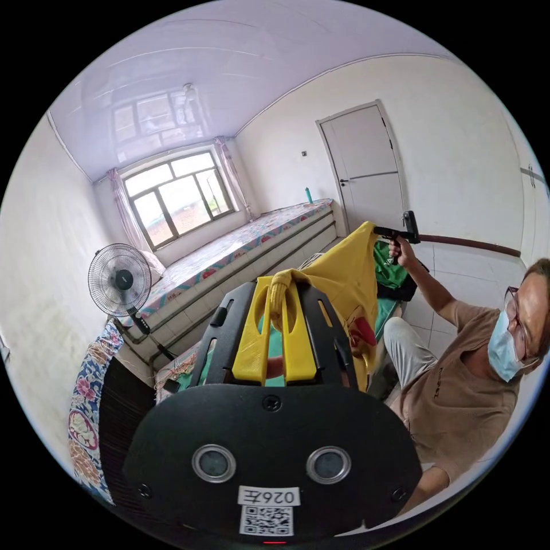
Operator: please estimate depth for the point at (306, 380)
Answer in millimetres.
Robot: The depth is 62 mm.
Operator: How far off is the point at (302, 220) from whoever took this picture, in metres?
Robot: Depth: 2.315 m.
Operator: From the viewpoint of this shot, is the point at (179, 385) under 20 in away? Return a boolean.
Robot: false
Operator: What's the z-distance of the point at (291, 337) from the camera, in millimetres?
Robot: Approximately 78 mm.
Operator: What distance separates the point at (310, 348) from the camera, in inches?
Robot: 2.9 in from the camera.
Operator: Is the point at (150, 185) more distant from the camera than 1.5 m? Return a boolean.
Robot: true
